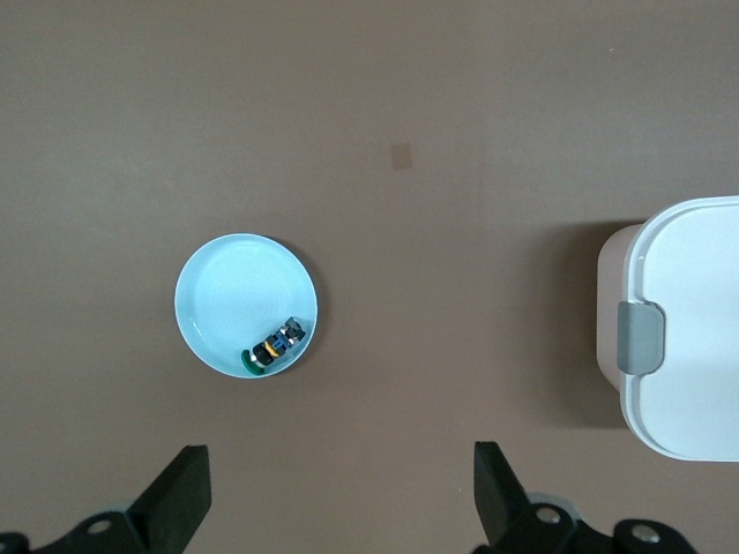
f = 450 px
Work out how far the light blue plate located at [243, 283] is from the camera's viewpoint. 57.7 cm
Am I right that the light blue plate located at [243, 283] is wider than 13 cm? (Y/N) Y
